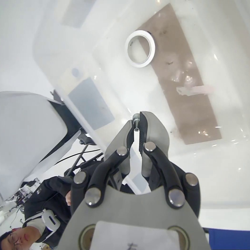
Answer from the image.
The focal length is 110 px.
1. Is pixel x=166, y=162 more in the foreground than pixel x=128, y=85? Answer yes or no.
yes
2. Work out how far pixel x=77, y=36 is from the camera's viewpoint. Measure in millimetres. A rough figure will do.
205mm
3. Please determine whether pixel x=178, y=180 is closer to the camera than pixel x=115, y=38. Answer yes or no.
yes
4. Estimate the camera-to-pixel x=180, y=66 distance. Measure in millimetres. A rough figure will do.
159mm
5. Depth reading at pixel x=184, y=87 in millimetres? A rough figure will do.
170mm
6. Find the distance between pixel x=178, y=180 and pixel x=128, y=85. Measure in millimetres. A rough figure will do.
182mm
